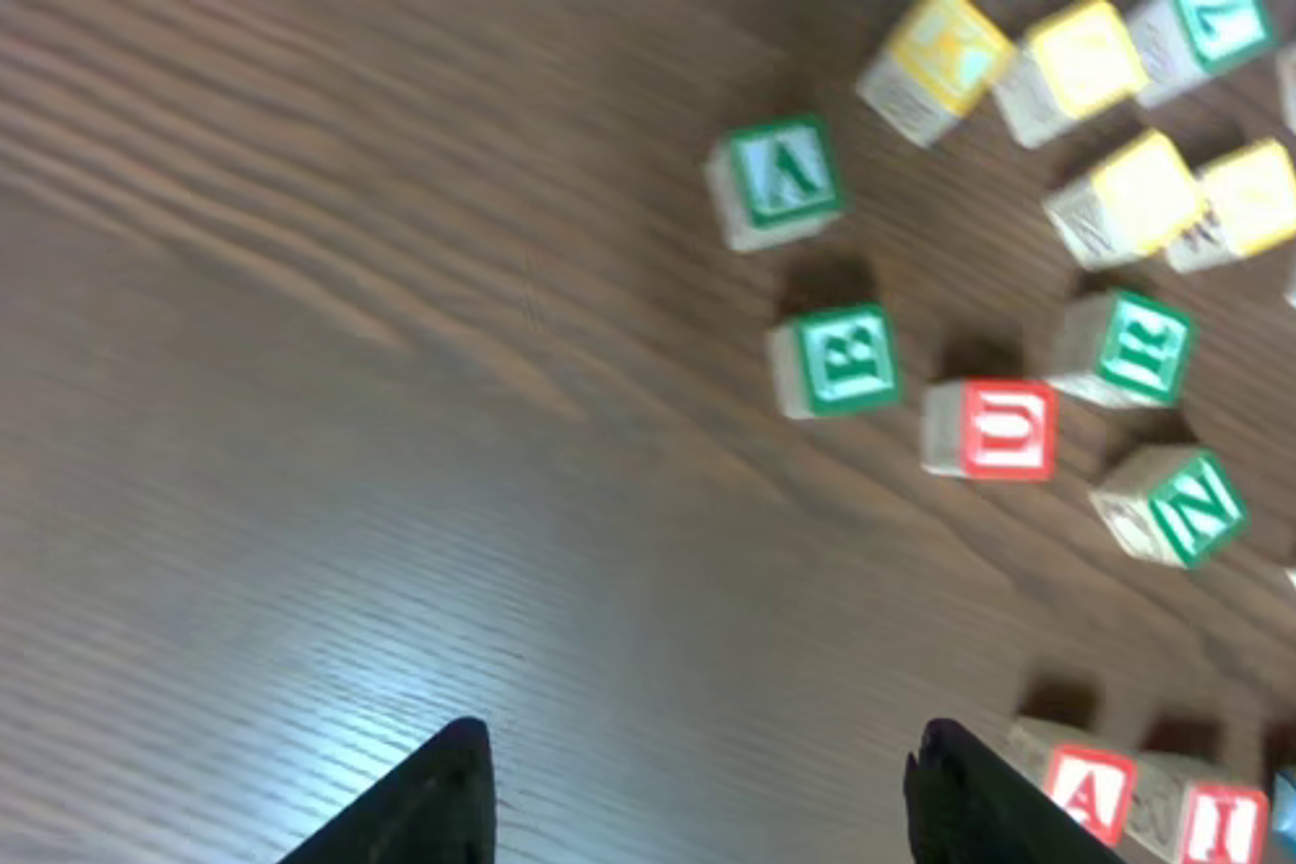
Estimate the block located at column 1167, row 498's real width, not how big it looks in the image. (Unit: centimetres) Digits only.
4.1
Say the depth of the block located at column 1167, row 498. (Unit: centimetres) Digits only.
27.5
